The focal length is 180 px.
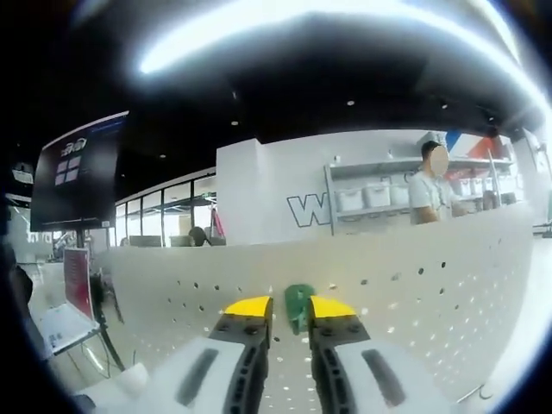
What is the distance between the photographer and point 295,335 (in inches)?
5.16

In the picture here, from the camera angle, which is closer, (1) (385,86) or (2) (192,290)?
(2) (192,290)

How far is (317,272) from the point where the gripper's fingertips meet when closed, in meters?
0.015

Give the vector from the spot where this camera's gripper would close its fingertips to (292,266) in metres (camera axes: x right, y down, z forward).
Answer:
(-0.007, -0.013, 0.008)

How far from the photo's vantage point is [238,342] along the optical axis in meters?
0.054

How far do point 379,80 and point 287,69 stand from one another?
3.733 ft

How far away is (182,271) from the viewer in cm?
15.7

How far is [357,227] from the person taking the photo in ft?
7.368

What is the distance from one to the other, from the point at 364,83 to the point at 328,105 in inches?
23.98

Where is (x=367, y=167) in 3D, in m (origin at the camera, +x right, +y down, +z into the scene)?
(1.008, -0.554, 2.090)

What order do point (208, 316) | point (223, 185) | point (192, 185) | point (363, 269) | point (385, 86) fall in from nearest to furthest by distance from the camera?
1. point (363, 269)
2. point (208, 316)
3. point (385, 86)
4. point (223, 185)
5. point (192, 185)

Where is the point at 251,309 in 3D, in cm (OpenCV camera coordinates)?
(-1.9, 5.0, 8.4)

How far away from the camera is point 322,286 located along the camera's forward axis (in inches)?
5.13

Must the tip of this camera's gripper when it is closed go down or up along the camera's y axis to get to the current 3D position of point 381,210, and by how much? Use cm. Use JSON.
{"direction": "up", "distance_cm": 6.7}

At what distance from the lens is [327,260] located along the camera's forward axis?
13.1 centimetres

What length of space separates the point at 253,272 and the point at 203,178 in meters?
4.077

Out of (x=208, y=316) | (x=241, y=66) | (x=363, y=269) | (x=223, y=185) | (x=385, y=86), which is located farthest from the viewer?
(x=223, y=185)

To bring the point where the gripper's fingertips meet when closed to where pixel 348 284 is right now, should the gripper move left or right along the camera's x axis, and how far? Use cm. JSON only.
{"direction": "right", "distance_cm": 3.5}

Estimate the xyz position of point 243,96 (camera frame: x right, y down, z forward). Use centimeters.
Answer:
(-53.3, -141.0, 185.5)

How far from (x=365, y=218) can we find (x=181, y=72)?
2.819m

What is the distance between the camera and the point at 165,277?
6.38 inches

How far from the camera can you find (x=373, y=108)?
6.856ft

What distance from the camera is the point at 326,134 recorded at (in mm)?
2692

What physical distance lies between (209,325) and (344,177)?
97.89 inches

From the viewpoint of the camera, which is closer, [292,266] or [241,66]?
[292,266]

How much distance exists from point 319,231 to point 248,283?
2.530m

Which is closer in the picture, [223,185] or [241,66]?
[241,66]
